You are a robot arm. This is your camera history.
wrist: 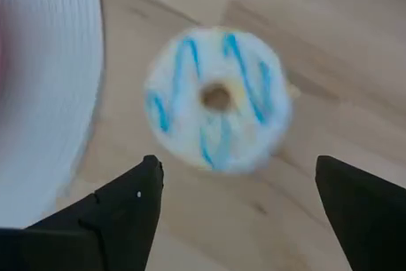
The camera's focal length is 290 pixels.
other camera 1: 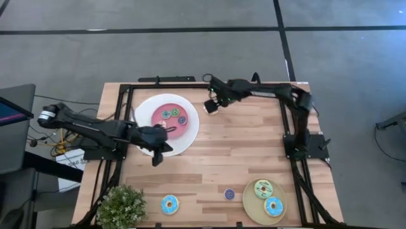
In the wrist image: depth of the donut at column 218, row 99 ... 158 mm
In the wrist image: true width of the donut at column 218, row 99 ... 80 mm
